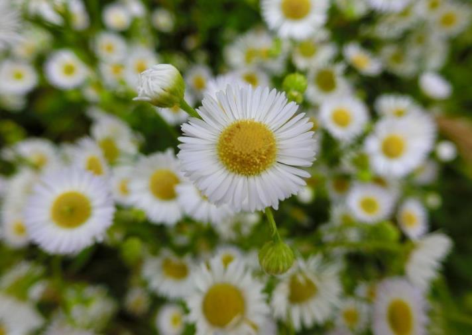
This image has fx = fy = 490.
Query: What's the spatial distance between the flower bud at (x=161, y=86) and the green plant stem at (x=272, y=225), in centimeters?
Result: 2.2 centimeters
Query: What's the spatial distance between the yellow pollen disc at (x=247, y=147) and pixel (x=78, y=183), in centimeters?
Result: 3.5 centimeters
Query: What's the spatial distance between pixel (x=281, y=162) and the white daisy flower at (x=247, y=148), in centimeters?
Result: 0.5 centimeters
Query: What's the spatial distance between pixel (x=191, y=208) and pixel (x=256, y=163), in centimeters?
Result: 2.1 centimeters
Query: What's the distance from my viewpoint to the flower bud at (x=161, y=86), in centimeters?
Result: 6.0 centimeters
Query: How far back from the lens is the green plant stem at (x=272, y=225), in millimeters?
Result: 61 millimeters
